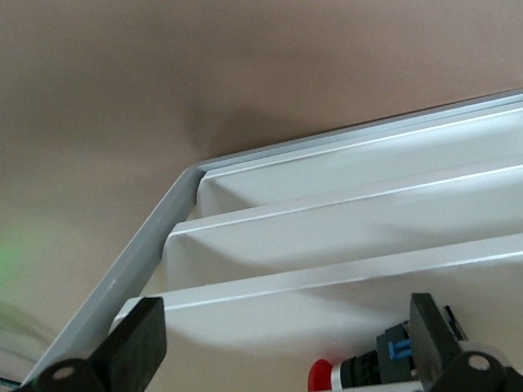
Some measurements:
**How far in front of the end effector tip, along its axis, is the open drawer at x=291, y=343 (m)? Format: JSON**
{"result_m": 0.039}

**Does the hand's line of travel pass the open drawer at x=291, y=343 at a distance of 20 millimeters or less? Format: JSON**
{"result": false}

